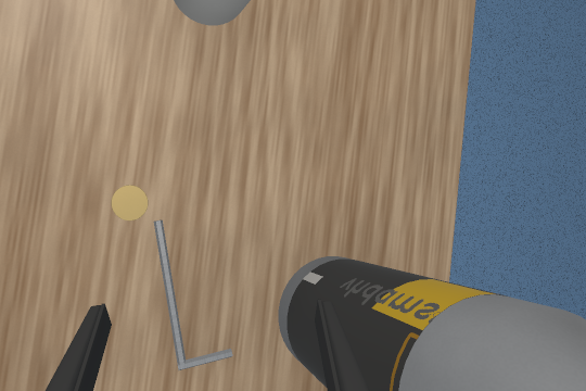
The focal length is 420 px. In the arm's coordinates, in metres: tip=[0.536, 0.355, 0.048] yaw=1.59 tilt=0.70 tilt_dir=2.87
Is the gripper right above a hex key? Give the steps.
Hex key: at (174, 310)
Spot straight below the gripper: (182, 268)
Offset right in the image ~ -0.005 m
Offset up in the image ~ -0.021 m
Image right, in the arm's axes = (cos(yaw), sin(yaw)) = (cos(1.59), sin(1.59)) = (-0.019, 1.000)
Image up, in the arm's axes = (-sin(yaw), cos(yaw)) = (-1.000, -0.019)
Move = offset right * image right + offset up * image up = -0.005 * (-0.019, 1.000) + (-0.021) * (-1.000, -0.019) = (0.021, -0.005) m
Target = tip + move = (0.536, 0.355) + (0.021, -0.005) = (0.557, 0.350) m
Distance to move = sqrt(0.021**2 + (-0.005)**2) = 0.022 m
Lined up (within 0.02 m)? 0.022 >= 0.02, so no
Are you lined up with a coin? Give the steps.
Coin: at (129, 202)
Spot straight below the gripper: (182, 268)
Offset right in the image ~ -0.028 m
Offset up in the image ~ 0.038 m
Image right, in the arm's axes = (cos(yaw), sin(yaw)) = (cos(1.59), sin(1.59)) = (-0.019, 1.000)
Image up, in the arm's axes = (-sin(yaw), cos(yaw)) = (-1.000, -0.019)
Move = offset right * image right + offset up * image up = -0.028 * (-0.019, 1.000) + 0.038 * (-1.000, -0.019) = (-0.037, -0.029) m
Target = tip + move = (0.536, 0.355) + (-0.037, -0.029) = (0.499, 0.326) m
Distance to move = sqrt((-0.037)**2 + (-0.029)**2) = 0.047 m
Lined up (within 0.02 m)? 0.047 >= 0.02, so no
